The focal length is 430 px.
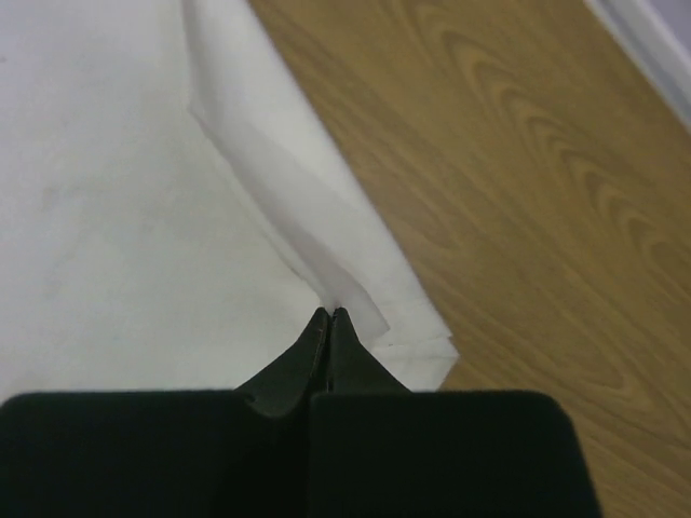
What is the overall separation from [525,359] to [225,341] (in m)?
0.168

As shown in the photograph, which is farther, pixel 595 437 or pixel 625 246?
pixel 595 437

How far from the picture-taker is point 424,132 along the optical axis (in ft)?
0.678

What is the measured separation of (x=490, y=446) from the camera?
3.1 cm

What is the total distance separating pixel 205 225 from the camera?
194 mm

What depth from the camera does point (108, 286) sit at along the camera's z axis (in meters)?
0.190

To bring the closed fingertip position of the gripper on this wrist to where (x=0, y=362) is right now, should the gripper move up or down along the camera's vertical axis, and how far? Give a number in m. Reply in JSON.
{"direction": "down", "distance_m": 0.025}

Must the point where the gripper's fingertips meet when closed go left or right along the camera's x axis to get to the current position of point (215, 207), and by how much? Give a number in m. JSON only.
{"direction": "left", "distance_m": 0.055}

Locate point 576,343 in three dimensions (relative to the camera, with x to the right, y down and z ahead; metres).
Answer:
(0.135, 0.049, 0.250)

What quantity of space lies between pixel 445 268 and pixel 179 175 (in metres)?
0.137

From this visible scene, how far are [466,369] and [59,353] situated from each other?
20.5 centimetres

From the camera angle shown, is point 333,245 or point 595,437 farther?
point 595,437

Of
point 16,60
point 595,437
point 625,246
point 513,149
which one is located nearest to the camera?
point 16,60

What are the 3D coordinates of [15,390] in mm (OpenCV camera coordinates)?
(-152, 59, 191)

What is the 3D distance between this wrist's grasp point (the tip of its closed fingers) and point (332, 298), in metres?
0.064

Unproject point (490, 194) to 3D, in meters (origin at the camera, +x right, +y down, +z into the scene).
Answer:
(0.074, -0.035, 0.220)

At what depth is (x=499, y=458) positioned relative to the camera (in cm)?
3.1

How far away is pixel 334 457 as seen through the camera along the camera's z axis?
3.1 cm

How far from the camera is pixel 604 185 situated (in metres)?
0.233

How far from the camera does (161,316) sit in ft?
0.649

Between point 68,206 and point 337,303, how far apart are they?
12.8 centimetres

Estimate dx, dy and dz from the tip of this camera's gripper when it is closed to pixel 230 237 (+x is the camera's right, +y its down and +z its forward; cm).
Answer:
(-4.9, -3.1, 4.9)

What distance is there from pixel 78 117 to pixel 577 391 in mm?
300

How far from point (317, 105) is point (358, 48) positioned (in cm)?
3.2

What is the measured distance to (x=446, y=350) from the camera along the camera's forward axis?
9.15 inches

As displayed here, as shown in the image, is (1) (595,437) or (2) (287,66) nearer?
(2) (287,66)

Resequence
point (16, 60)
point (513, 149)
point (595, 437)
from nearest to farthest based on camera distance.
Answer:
point (16, 60) → point (513, 149) → point (595, 437)
